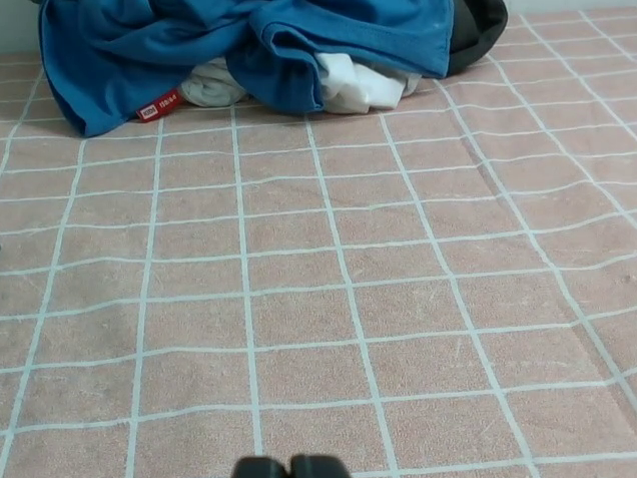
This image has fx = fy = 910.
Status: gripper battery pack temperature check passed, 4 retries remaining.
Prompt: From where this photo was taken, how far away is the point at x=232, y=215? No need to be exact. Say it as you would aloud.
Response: forty-nine centimetres

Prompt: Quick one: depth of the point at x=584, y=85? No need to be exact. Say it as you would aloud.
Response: sixty-four centimetres

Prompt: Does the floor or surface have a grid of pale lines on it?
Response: Yes, it does.

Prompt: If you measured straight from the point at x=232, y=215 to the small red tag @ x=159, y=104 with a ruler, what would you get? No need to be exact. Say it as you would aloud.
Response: fifteen centimetres

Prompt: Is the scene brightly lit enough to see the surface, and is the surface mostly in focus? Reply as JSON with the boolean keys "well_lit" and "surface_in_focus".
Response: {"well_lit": true, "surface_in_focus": true}

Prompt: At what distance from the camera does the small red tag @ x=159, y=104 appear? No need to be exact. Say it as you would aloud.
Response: sixty-one centimetres

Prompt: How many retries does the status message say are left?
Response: The status message says 4 retries are left.

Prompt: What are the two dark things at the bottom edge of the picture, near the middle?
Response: They look like the tips of the gripper's fingers.

